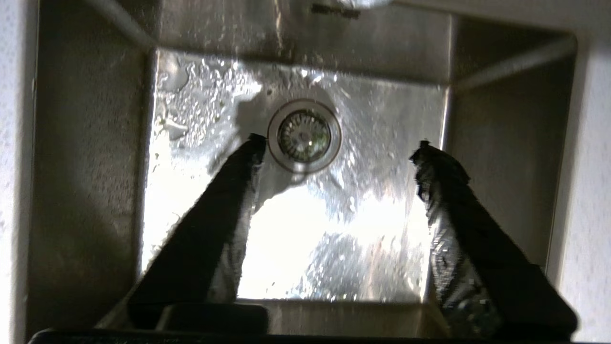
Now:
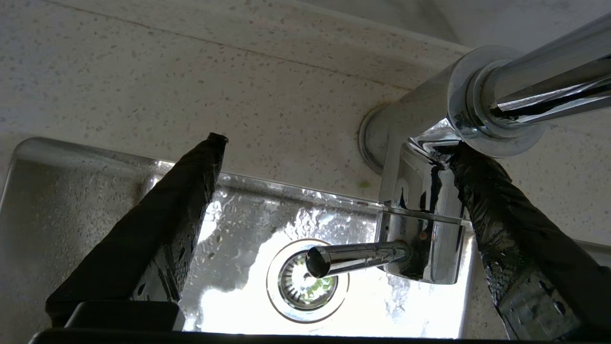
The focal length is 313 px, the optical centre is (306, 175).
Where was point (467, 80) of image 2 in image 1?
out of view
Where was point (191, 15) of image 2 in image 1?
out of view
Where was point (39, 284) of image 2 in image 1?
[75, 106]
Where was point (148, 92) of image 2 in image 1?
out of view
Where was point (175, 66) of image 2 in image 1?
out of view
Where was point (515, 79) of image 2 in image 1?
out of view
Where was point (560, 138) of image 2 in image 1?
out of view
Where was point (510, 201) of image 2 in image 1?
on the gripper
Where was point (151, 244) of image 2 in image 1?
on the gripper
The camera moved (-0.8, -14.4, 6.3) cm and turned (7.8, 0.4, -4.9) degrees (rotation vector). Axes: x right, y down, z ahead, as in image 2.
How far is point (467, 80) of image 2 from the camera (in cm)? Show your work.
Match in image 1: out of view, so can't triangulate
Depth by eye ≈ 13.1 cm
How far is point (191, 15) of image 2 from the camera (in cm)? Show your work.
Match in image 1: out of view, so can't triangulate
Depth by eye ≈ 21.3 cm
